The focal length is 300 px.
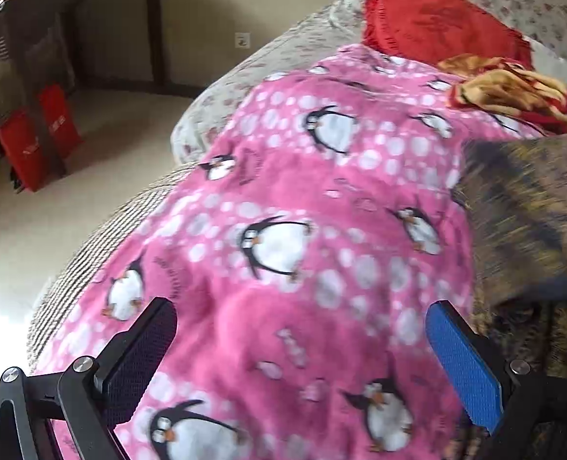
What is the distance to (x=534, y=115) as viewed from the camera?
26.2 centimetres

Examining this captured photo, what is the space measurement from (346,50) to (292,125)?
1.192 feet

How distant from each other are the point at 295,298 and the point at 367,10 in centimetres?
81.0

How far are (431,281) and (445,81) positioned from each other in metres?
0.324

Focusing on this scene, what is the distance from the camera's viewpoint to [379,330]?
17.2 centimetres

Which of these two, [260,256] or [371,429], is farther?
[260,256]

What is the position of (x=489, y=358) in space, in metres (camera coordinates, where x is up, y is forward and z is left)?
(-0.038, 0.067, -0.060)

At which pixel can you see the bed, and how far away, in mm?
[227, 93], 419 mm

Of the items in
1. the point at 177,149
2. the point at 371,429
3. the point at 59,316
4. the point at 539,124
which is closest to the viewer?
the point at 371,429

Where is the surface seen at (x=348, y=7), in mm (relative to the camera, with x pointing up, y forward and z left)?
(639, 675, -176)

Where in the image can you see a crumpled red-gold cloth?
(515, 91)

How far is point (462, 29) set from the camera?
48.8 cm

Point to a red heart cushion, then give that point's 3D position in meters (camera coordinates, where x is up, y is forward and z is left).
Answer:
(432,15), at (0.507, 0.510, -0.345)

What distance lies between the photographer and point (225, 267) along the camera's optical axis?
196mm

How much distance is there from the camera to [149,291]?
182 millimetres

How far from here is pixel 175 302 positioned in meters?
0.177

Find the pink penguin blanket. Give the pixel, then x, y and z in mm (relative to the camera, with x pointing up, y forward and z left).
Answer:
(286,205), at (18, 225, -2)

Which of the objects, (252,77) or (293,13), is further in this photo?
(293,13)

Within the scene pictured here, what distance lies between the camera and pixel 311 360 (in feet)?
0.513

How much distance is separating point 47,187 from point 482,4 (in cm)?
168.2

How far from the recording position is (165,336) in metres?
0.101
